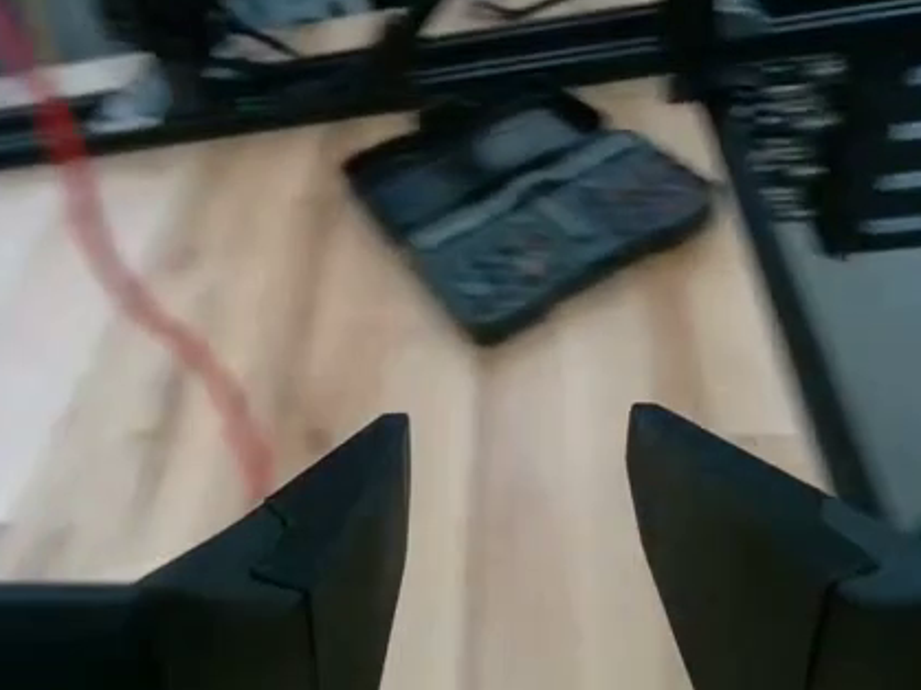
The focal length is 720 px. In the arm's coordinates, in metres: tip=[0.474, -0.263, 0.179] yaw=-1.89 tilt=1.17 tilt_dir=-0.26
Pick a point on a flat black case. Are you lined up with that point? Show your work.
Flat black case: at (535, 198)
Going straight down, the gripper lands: below the image
Error right in the image ≈ 0.011 m
Error up in the image ≈ 0.270 m
Image right, in the arm's axes = (cos(yaw), sin(yaw)) = (cos(-1.89), sin(-1.89)) = (-0.314, -0.949)
Image up, in the arm's axes = (-sin(yaw), cos(yaw)) = (0.949, -0.314)
Move = error right × image right + error up × image up = 0.011 × (-0.314, -0.949) + 0.270 × (0.949, -0.314) = (0.253, -0.095) m
Target = tip + move = (0.474, -0.263) + (0.253, -0.095) = (0.727, -0.358) m
Length of the move = √(0.253² + (-0.095)²) = 0.270 m
Lined up (within 0.02 m)? 0.270 ≥ 0.02, so no
